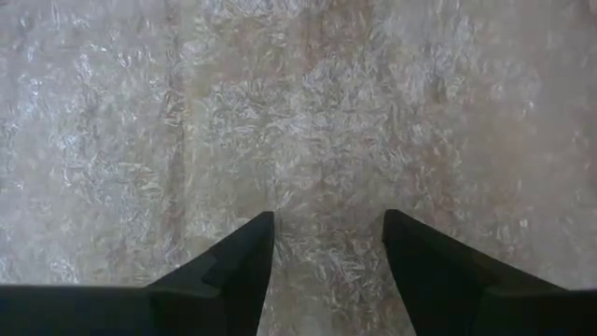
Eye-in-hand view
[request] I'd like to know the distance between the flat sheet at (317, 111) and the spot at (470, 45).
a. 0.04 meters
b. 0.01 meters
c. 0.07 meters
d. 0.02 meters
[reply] c
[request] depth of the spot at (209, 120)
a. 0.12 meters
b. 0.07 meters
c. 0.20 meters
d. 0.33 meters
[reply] a
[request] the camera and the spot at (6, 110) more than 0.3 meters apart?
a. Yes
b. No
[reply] b
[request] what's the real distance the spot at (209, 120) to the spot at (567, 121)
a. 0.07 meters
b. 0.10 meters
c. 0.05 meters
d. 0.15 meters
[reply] d
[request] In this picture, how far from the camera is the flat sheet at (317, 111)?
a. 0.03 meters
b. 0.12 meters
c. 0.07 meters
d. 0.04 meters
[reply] b
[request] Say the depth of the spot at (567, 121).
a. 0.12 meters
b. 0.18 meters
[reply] a
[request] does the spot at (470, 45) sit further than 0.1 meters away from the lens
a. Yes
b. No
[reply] a
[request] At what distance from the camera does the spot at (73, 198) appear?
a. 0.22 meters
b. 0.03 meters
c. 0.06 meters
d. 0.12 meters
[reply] d
